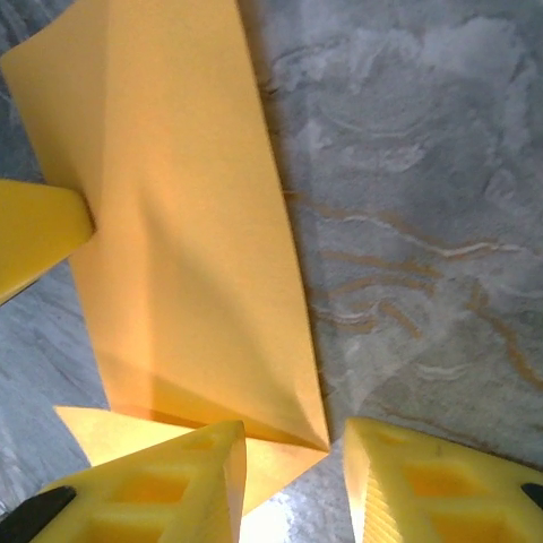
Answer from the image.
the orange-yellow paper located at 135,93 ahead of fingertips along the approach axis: 3 centimetres.
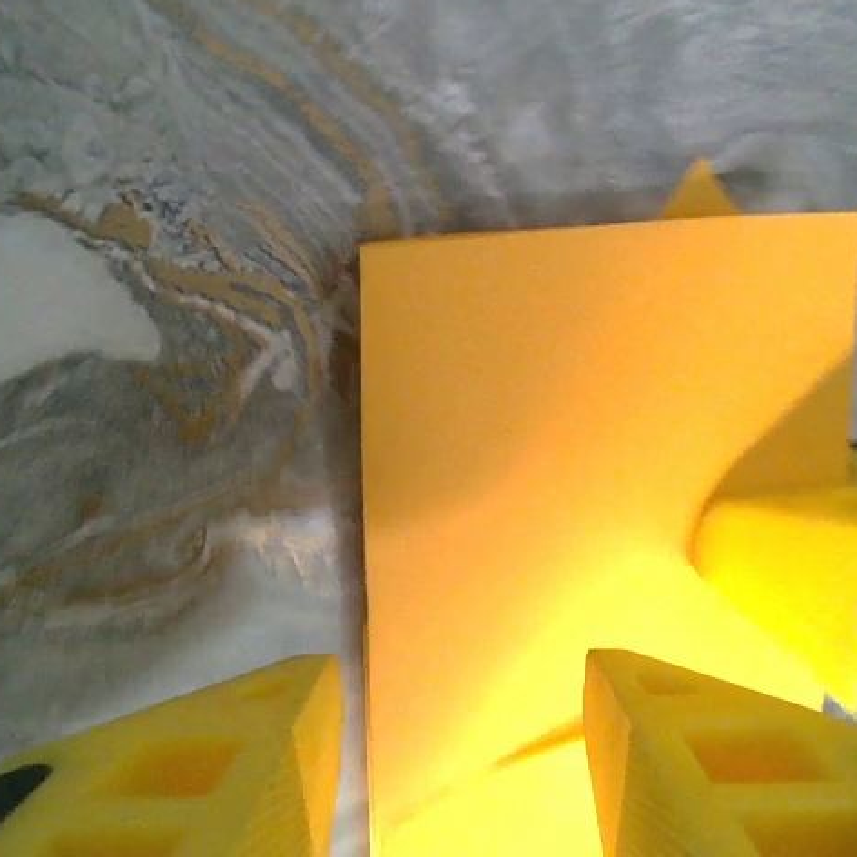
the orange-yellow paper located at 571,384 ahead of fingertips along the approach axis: 4 centimetres.
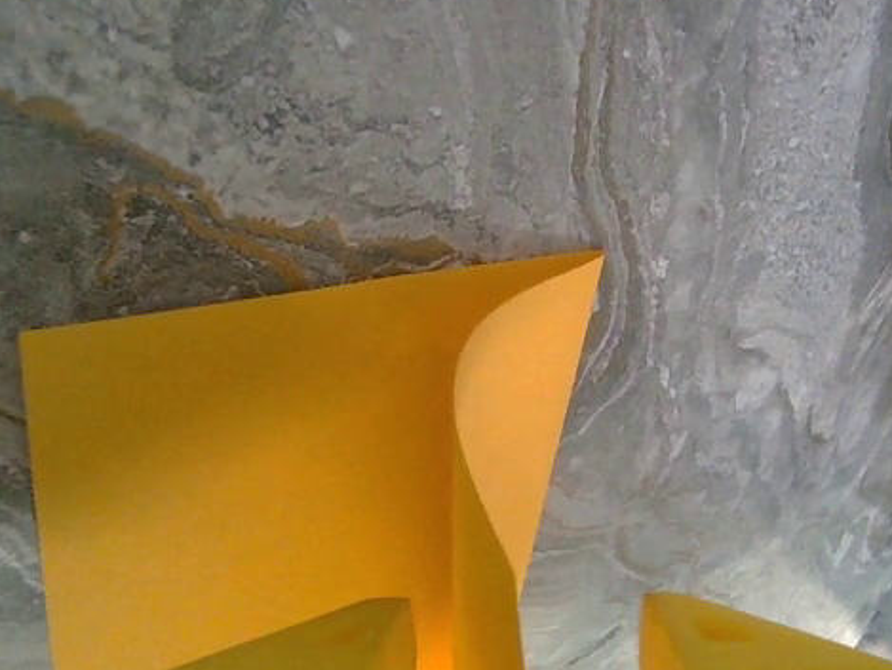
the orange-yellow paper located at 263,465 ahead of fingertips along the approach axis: 2 centimetres.
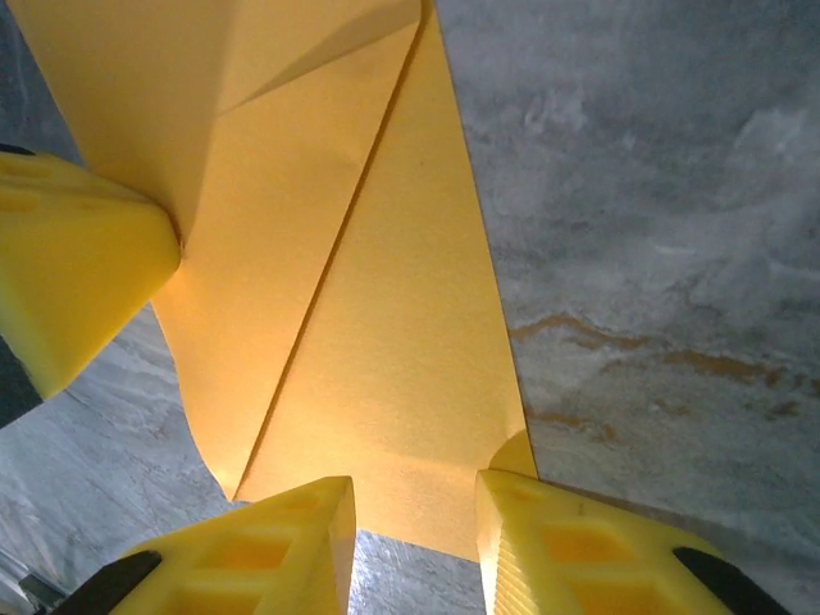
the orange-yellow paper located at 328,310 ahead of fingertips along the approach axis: 2 centimetres.
